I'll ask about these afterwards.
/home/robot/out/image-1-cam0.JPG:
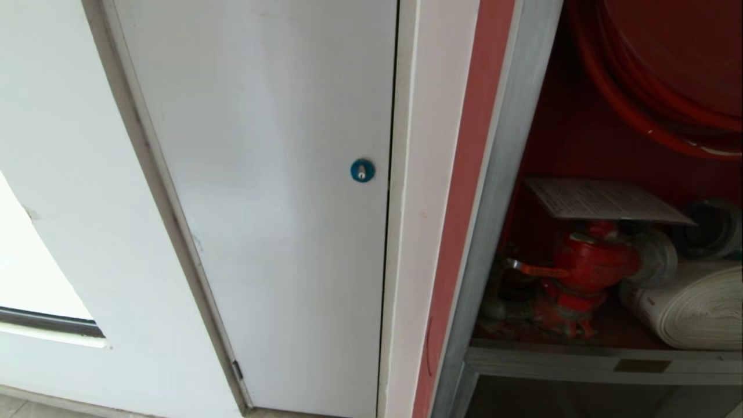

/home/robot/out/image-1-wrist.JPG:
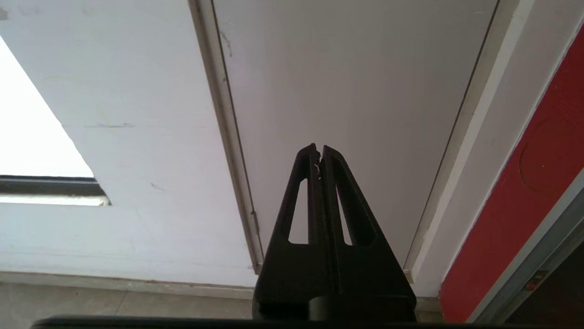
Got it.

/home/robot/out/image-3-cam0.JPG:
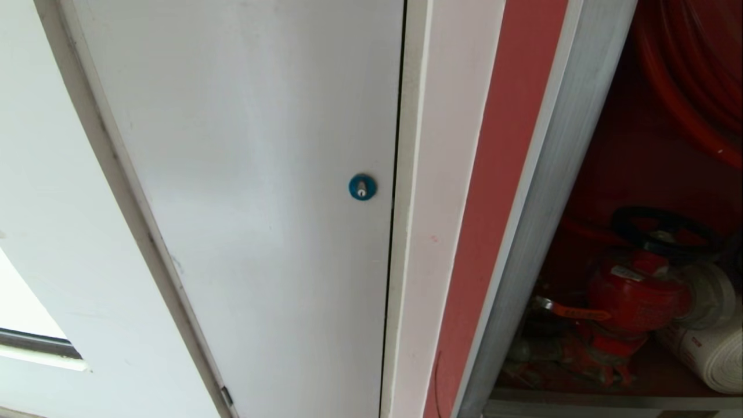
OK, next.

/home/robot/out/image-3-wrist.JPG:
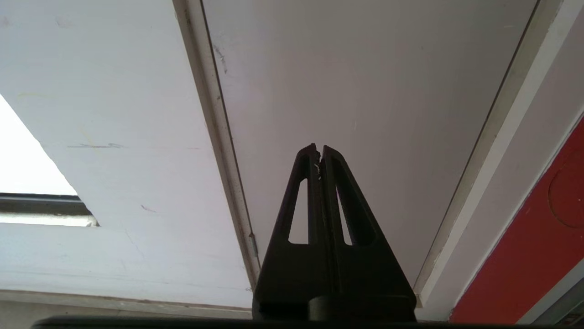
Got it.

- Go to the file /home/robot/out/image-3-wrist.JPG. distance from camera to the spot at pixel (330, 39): 0.497 meters
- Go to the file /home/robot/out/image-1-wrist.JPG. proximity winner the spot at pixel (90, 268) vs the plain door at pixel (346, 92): The plain door at pixel (346, 92)
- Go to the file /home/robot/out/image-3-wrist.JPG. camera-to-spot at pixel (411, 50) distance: 0.496 meters
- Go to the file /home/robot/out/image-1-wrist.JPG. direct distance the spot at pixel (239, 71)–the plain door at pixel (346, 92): 0.237 meters
